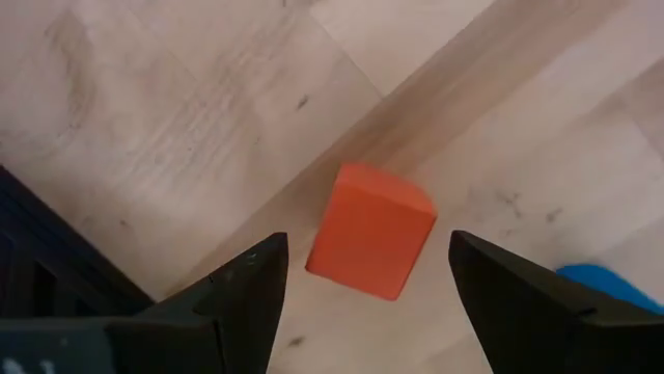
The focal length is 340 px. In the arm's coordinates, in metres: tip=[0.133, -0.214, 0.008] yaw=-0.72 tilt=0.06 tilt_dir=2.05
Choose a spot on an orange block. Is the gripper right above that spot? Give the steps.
Orange block: pixel (370, 229)
Going straight down, the gripper lands at: (365, 249)
Offset right in the picture ≈ 0.001 m
Offset up in the picture ≈ 0.013 m
Picture right, in the arm's axes = (cos(yaw), sin(yaw)) = (cos(-0.72), sin(-0.72)) = (0.752, -0.659)
Picture up, in the arm's axes = (-sin(yaw), cos(yaw)) = (0.659, 0.752)
Move = offset right · picture right + offset up · picture up = 0.001 · (0.752, -0.659) + 0.013 · (0.659, 0.752) = (0.009, 0.009) m
Target = tip + move = (0.133, -0.214) + (0.009, 0.009) = (0.142, -0.205) m
Length of the move = √(0.009² + 0.009²) = 0.013 m
Lined up (within 0.02 m)? 0.013 < 0.02, so yes
